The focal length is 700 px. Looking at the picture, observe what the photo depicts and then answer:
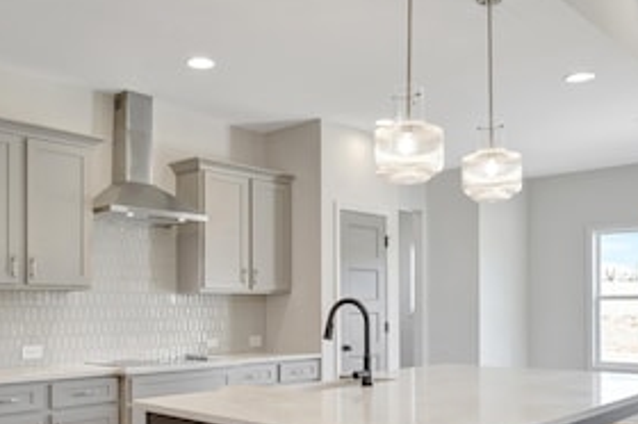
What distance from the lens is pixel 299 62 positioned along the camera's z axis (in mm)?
4235

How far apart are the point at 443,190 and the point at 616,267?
2.01 m

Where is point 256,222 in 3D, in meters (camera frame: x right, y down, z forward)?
(-0.48, 0.09, 5.32)

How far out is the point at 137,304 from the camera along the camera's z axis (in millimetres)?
4818

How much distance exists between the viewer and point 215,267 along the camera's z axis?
4.98m

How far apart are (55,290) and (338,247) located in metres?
2.18

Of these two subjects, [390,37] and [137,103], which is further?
[137,103]

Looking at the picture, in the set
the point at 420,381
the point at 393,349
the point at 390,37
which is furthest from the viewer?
the point at 393,349

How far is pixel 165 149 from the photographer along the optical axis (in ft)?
16.7

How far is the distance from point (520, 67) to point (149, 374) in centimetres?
283

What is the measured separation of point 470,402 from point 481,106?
3.00 meters

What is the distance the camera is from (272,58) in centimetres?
416

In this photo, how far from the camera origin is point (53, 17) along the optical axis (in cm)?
358

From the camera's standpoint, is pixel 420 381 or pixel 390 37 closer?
pixel 420 381

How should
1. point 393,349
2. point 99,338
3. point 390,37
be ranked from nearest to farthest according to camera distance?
1. point 390,37
2. point 99,338
3. point 393,349

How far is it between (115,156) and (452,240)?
3.94m

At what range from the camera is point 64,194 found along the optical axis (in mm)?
4267

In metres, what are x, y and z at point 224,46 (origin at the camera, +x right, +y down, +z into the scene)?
(-0.53, -0.90, 3.99)

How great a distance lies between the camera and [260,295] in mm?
5620

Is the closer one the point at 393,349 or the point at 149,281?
the point at 149,281

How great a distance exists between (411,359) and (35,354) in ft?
13.9

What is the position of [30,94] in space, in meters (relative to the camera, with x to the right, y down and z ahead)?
(-1.79, -0.71, 4.39)

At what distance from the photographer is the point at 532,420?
6.92 ft
